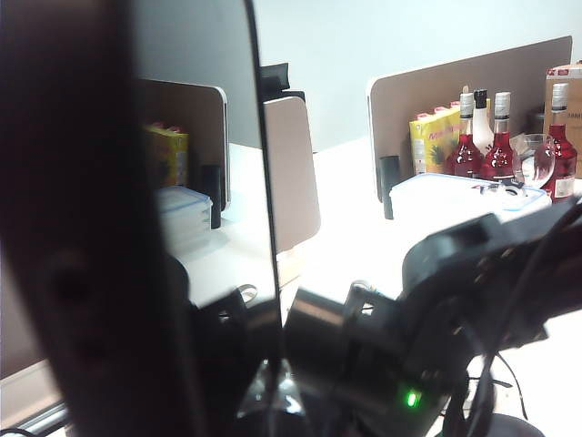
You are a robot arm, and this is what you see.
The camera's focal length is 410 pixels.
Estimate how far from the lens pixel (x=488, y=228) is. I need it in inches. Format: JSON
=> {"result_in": 9.3}
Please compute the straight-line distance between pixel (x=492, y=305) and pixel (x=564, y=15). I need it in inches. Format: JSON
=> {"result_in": 77.5}
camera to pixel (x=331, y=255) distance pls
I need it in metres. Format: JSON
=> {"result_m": 0.944}
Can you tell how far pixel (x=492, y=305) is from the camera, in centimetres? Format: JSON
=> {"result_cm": 21.5}
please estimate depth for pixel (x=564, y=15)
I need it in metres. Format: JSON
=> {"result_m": 1.677}
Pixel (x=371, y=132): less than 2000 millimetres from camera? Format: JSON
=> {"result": true}
